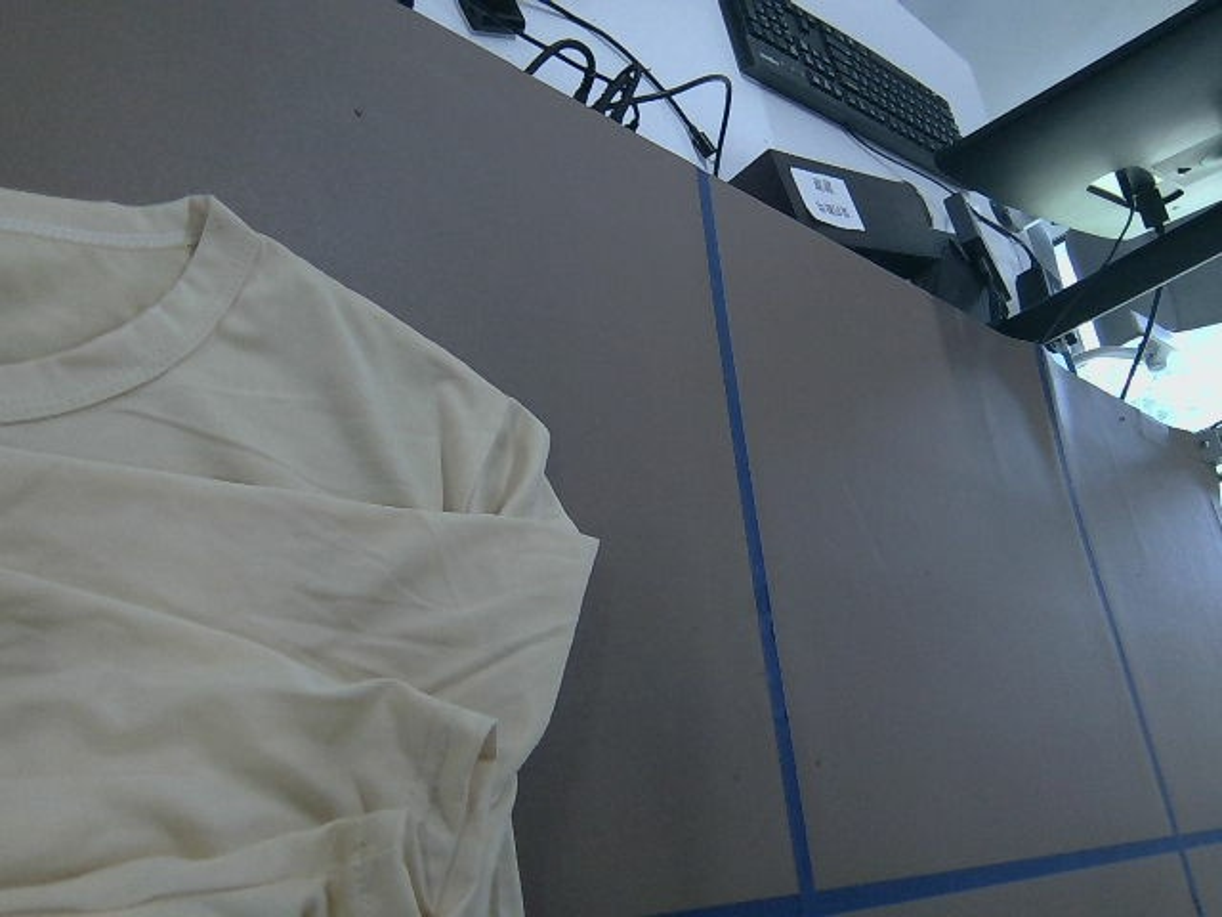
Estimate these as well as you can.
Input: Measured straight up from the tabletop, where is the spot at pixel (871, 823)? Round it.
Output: about 0cm
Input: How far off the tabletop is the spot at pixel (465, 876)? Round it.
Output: about 3cm
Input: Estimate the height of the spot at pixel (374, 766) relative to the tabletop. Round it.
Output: about 2cm
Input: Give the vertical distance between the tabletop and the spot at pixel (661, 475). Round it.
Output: about 0cm
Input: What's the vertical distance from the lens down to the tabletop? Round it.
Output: about 28cm
